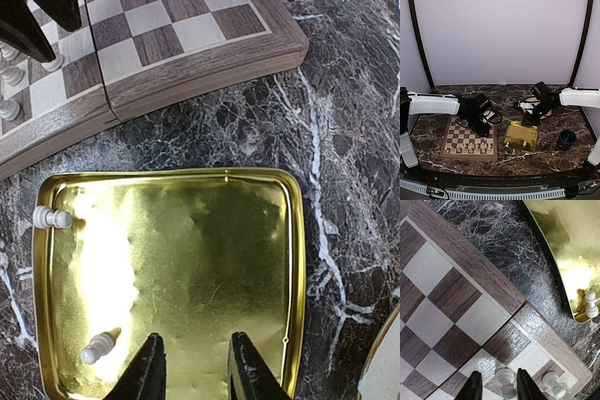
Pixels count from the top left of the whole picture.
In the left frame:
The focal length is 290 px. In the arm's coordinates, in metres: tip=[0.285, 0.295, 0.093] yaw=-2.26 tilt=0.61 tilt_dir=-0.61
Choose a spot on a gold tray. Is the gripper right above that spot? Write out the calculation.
Gold tray: at (211, 250)
Where the gripper would land: (204, 304)
Error right in the image ≈ 0.005 m
Error up in the image ≈ 0.034 m
Image right, in the arm's axes = (cos(yaw), sin(yaw)) = (cos(-2.26), sin(-2.26)) = (-0.636, -0.772)
Image up, in the arm's axes = (-sin(yaw), cos(yaw)) = (0.772, -0.636)
Move = error right · image right + error up · image up = 0.005 · (-0.636, -0.772) + 0.034 · (0.772, -0.636) = (0.023, -0.025) m
Goal = tip + move = (0.285, 0.295) + (0.023, -0.025) = (0.308, 0.270) m
Length of the move = √(0.023² + (-0.025)²) = 0.034 m
Lined up (within 0.02 m)? 0.034 ≥ 0.02, so no
